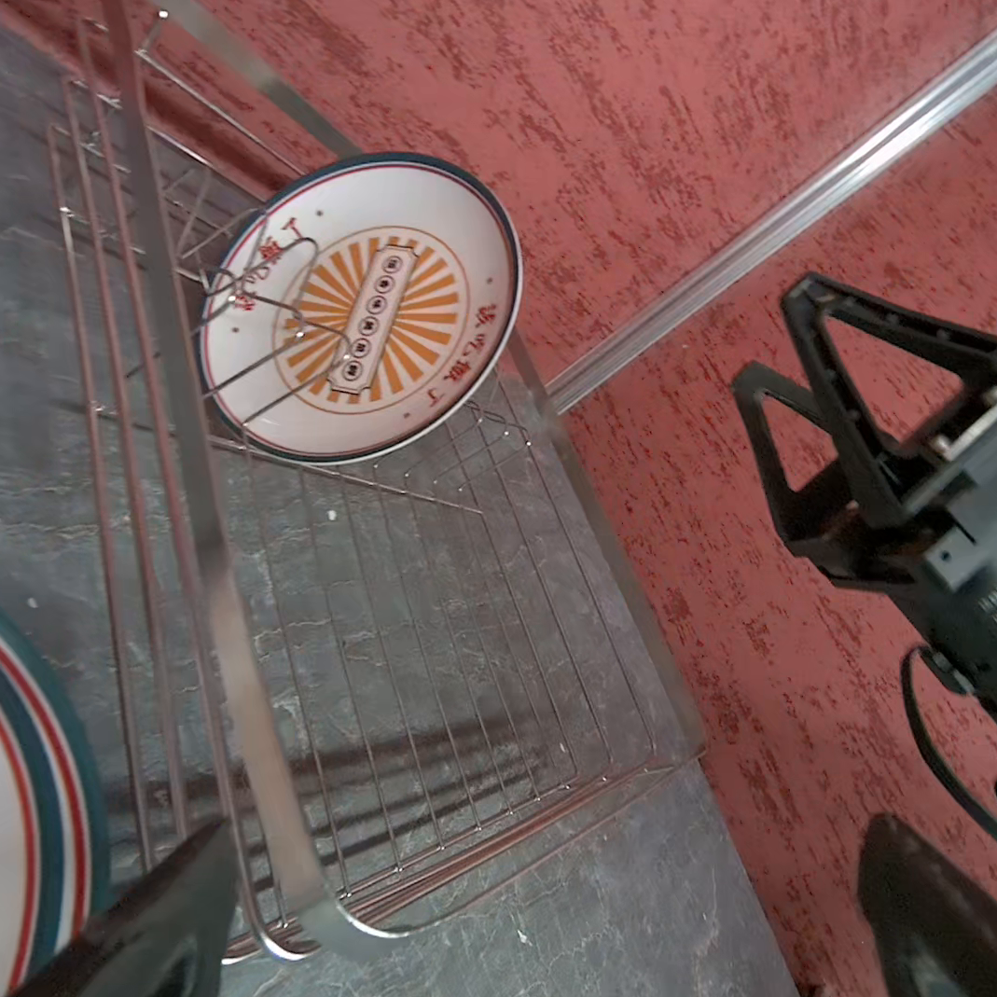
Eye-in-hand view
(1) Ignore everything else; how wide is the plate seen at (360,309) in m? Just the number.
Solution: 0.175
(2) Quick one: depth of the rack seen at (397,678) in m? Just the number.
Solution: 0.361
